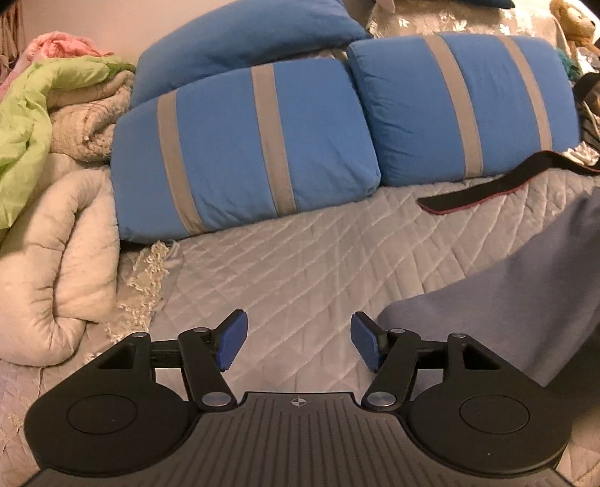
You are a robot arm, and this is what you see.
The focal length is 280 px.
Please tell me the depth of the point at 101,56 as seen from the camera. 56.3 cm
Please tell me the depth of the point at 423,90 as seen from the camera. 44.0 cm
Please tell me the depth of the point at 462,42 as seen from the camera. 39.5 cm
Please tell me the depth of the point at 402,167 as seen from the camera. 50.9 cm
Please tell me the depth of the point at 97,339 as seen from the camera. 36.1 cm
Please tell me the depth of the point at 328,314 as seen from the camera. 32.6 cm
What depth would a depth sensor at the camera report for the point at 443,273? 32.3 cm
